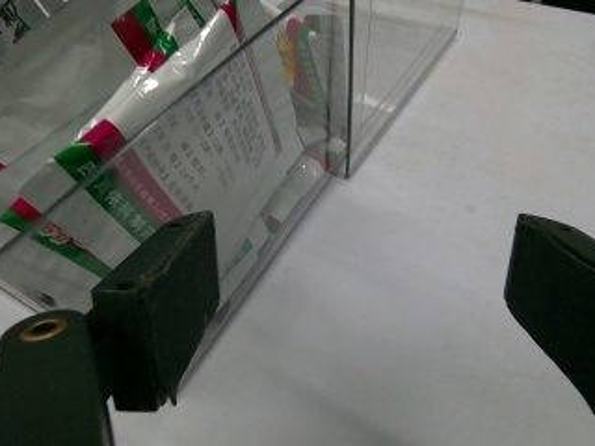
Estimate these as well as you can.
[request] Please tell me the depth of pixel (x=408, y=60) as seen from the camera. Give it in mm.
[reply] Looks like 229 mm.
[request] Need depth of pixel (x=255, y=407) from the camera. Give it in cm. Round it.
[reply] Close to 15 cm.
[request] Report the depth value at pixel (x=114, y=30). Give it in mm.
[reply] 108 mm.
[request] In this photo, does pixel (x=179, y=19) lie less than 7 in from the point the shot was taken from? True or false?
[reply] true
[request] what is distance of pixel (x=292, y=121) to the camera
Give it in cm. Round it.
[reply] 15 cm, roughly.
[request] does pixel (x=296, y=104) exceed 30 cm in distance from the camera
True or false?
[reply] false
